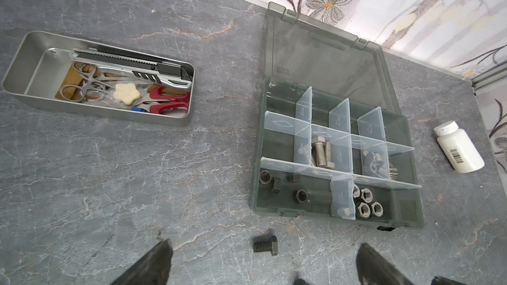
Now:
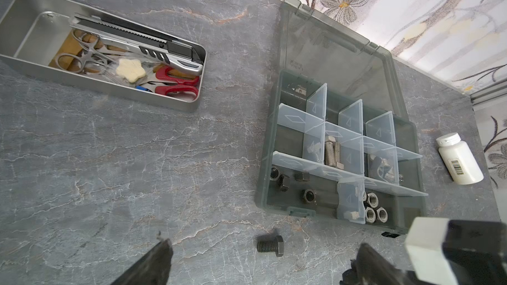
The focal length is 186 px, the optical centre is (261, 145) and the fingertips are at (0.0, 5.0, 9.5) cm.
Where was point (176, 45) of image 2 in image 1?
[166, 66]
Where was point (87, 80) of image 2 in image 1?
[88, 107]
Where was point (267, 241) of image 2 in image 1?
[262, 242]
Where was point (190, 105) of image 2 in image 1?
[182, 120]
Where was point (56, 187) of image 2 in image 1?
[68, 204]
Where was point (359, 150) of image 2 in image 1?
[348, 148]
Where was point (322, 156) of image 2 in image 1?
[309, 157]
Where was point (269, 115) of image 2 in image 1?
[258, 122]
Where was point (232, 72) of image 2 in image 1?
[221, 84]
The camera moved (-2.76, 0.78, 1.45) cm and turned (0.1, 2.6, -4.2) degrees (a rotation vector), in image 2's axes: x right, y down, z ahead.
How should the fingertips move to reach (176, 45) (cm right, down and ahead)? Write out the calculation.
Match in image 1: (166, 66)
Lens distortion: small
Without the rotation = (166, 66) rotated by (-0.1, -2.6, 4.2) degrees = (161, 57)
Parallax in x = 161 - 176 = -15 px
Pixels from centre = 161 - 261 = -100 px
Depth = (focal length × move right - pixels from centre × move ahead) / parallax = (186 × (-2.76) - (-100) × 1.45) / (-15) = (-513.36 - (-145)) / (-15) = -368.36 / (-15) = 24.6 cm
Right of the camera ≈ -11.3 cm
Down from the camera ≈ -12.4 cm
Offset = (right, down, depth) - fingertips = (-11.3, -12.4, 24.6) - (0.0, 5.0, 9.5) = (-11.3, -17.4, 15.1) cm
Would closing now pinch that exact spot? no
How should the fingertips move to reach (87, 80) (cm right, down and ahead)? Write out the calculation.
Match in image 1: (88, 107)
Lens distortion: small
Without the rotation = (88, 107) rotated by (-0.1, -2.6, 4.2) degrees = (75, 92)
Parallax in x = 75 - 87 = -12 px
Pixels from centre = 75 - 261 = -186 px
Depth = (focal length × move right - pixels from centre × move ahead) / parallax = (186 × (-2.76) - (-186) × 1.45) / (-12) = (-513.36 - (-269.7)) / (-12) = -243.66 / (-12) = 20.3 cm
Right of the camera ≈ -19.1 cm
Down from the camera ≈ -6.6 cm
Offset = (right, down, depth) - fingertips = (-19.1, -6.6, 20.3) - (0.0, 5.0, 9.5) = (-19.1, -11.6, 10.8) cm
Would closing now pinch that exact spot? no
